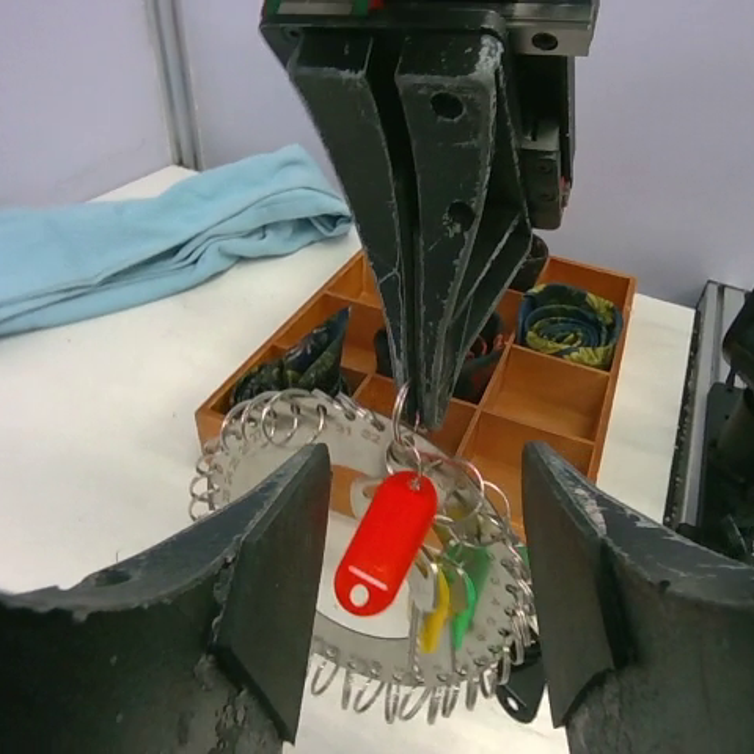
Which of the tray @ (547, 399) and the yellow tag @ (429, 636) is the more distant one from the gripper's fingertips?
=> tray
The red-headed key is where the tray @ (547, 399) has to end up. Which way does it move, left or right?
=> left
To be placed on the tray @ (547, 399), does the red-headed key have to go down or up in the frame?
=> up
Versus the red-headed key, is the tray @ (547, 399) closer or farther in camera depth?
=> farther
